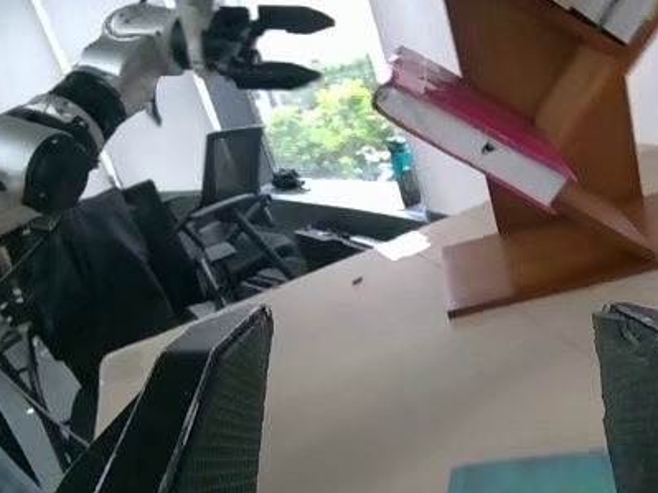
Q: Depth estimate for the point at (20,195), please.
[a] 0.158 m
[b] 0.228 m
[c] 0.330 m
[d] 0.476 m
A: [d]
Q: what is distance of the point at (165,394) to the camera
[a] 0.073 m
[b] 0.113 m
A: [a]
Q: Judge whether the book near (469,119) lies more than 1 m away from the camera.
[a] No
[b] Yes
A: [a]
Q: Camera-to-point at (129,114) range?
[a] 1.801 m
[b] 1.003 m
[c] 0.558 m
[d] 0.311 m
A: [c]
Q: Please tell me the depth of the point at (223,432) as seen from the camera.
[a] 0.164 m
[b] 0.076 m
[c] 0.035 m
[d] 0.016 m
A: [b]
